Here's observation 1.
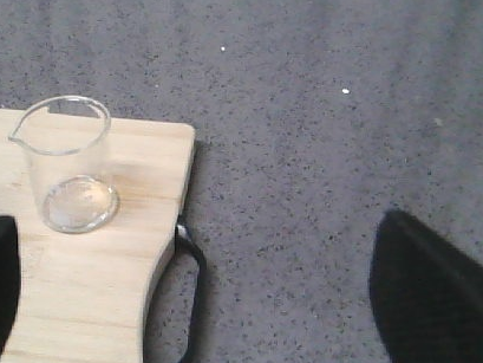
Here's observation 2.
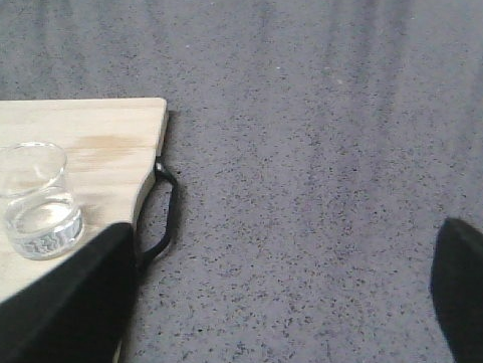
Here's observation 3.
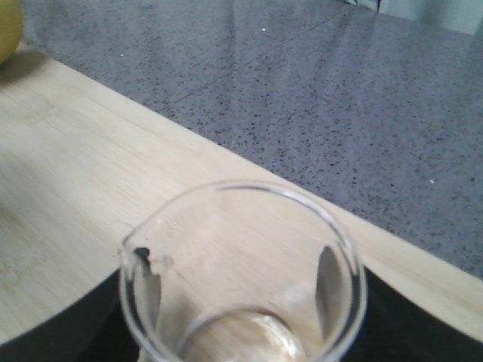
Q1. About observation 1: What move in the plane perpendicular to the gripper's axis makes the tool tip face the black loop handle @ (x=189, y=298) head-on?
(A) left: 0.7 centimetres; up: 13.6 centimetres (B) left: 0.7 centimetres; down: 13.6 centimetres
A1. B

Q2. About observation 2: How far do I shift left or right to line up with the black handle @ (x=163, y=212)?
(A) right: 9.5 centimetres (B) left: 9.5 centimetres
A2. B

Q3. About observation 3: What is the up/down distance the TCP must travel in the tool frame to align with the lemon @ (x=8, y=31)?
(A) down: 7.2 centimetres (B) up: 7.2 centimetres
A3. B

